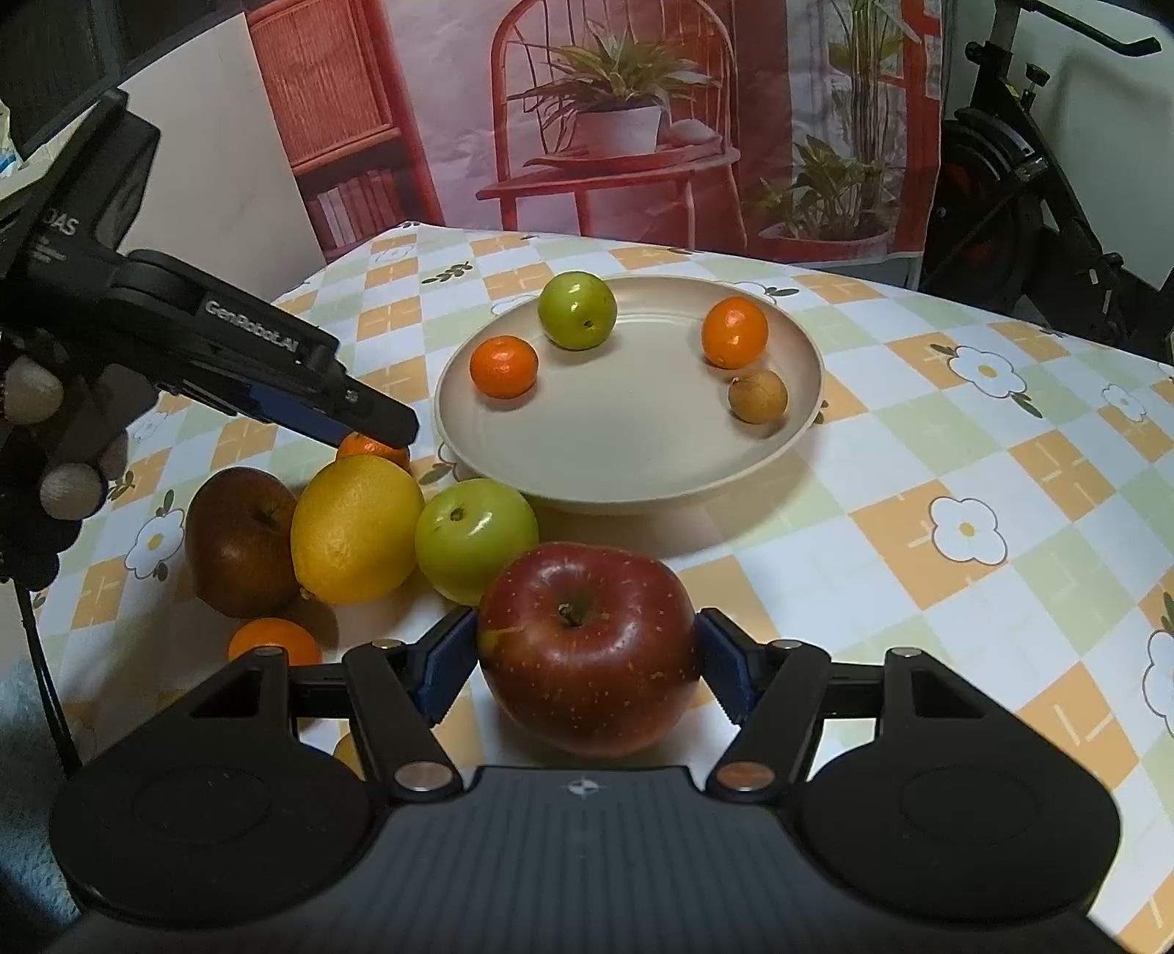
The picture puts the lemon at a depth of 19.0 centimeters.
The green apple @ (577, 310) has a width of 4.6 centimeters.
Between the large red apple @ (588, 650) and the green apple @ (577, 310), the one that comes first in depth is the large red apple.
In the comparison between the dark red apple @ (239, 540) and the checked tablecloth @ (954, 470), the closer to the camera is the dark red apple.
The small brown fruit sits 24.2 centimeters from the camera.
The beige plate appears at a camera distance of 24.9 centimeters.
